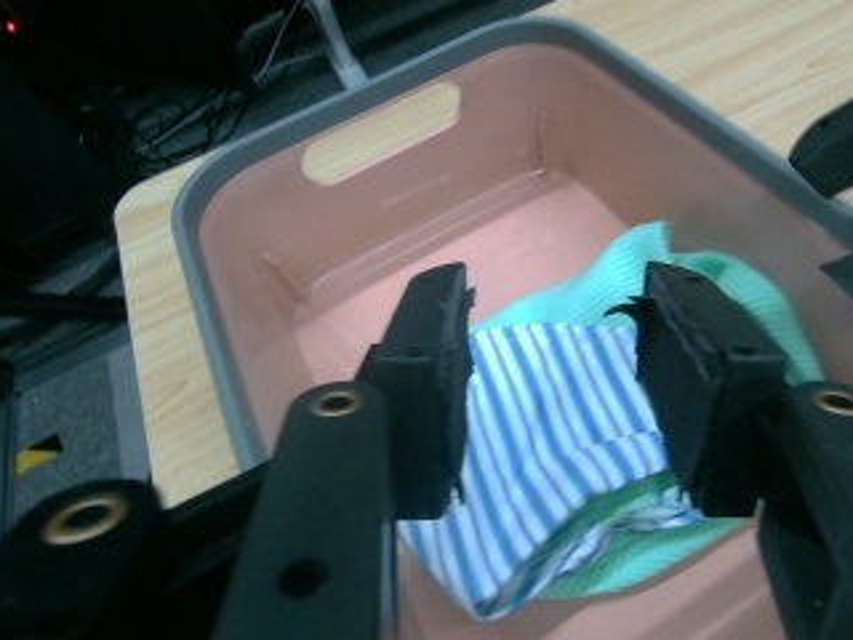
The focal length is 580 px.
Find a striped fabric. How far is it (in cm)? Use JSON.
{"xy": [563, 433], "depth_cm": 21.6}
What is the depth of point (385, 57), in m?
1.62
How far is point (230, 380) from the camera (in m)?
0.18
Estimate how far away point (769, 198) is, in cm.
20.0
